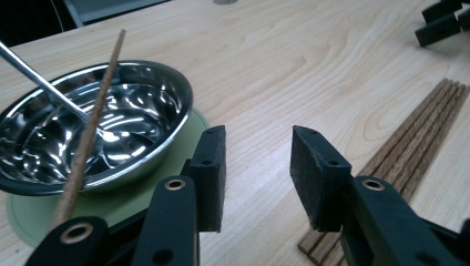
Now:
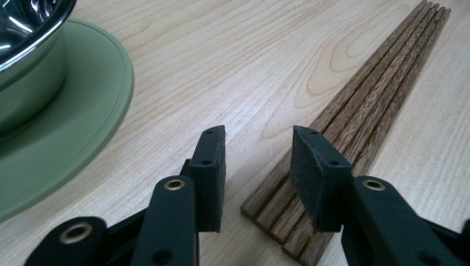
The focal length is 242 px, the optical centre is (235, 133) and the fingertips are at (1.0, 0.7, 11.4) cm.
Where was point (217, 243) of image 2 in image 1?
out of view
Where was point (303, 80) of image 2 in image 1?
[341, 147]
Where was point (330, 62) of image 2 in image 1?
[364, 132]
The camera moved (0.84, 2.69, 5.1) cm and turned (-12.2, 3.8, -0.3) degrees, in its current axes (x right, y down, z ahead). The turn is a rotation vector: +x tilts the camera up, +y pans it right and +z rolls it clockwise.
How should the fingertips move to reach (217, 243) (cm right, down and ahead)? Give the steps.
In image 1: out of view, so can't triangulate
Depth by eye ≈ 11.3 cm
Right of the camera = (x - centre x) * depth / focal length = (217 - 235) * 11.3 / 242 = -0.8 cm
Down from the camera = (y - centre y) * depth / focal length = (243 - 133) * 11.3 / 242 = 5.1 cm
Offset = (right, down, depth) - fingertips = (-0.8, 5.1, 11.3) - (1.0, 0.7, 11.4) = (-1.8, 4.4, -0.1) cm
Would the fingertips close on that exact spot? no
